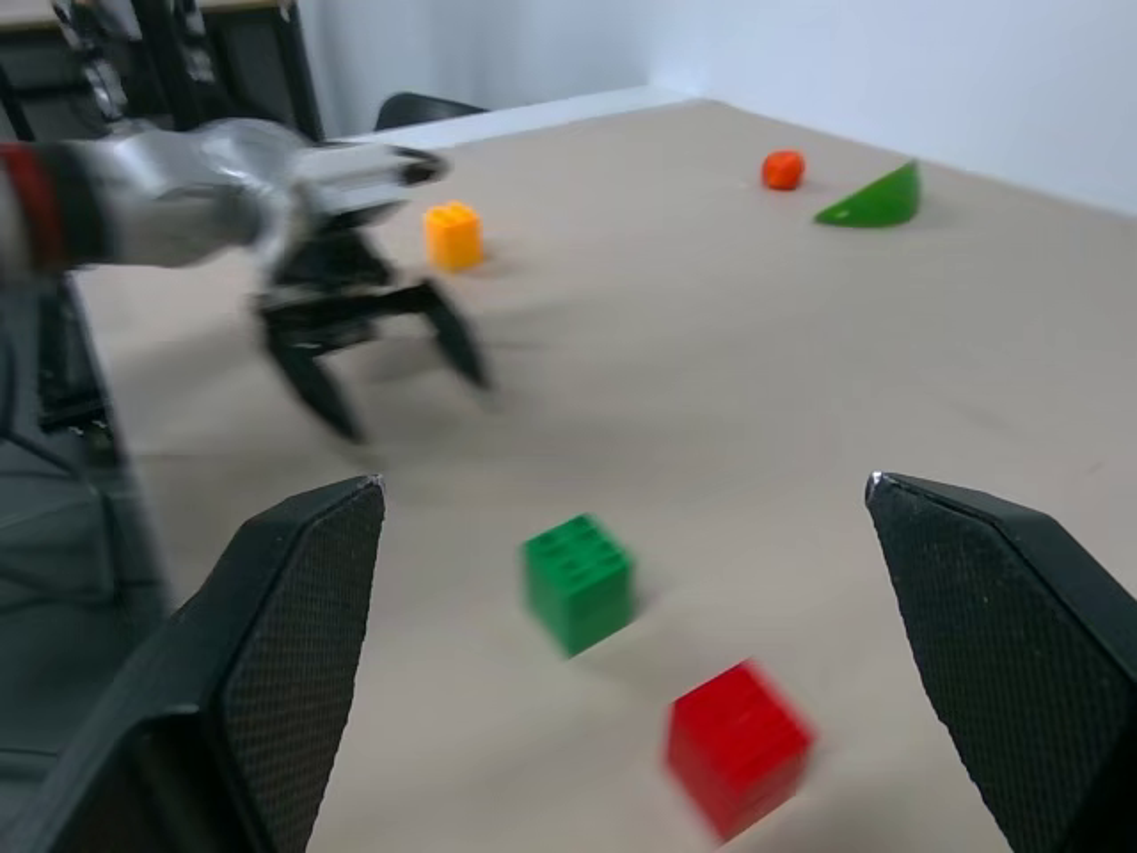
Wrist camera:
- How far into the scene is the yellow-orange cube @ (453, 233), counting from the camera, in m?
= 0.50
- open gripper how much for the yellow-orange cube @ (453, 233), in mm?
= 43
